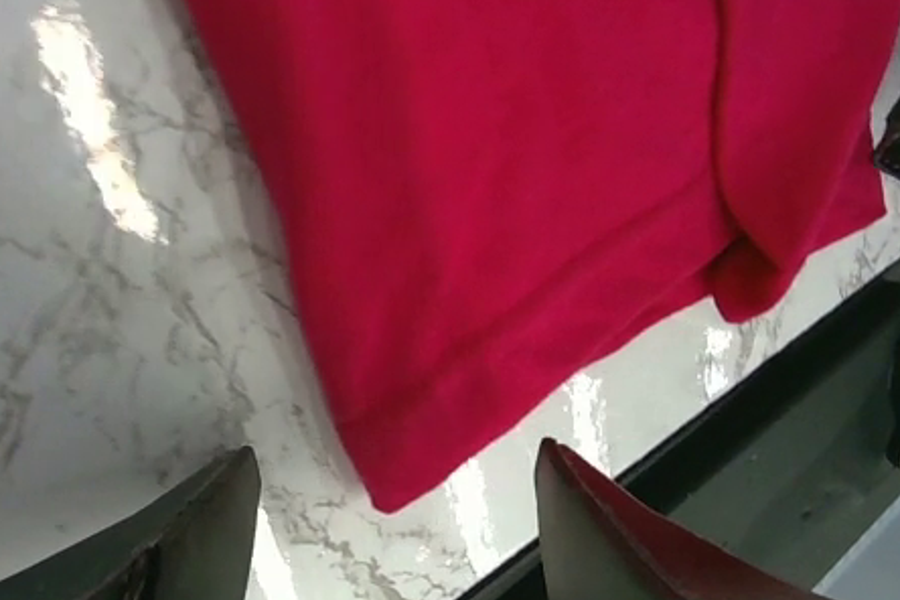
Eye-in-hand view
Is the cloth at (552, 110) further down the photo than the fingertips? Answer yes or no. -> no
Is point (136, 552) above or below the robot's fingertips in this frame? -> below
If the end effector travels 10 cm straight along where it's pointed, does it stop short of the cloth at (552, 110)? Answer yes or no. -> no
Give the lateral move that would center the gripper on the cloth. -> 3.4 cm right
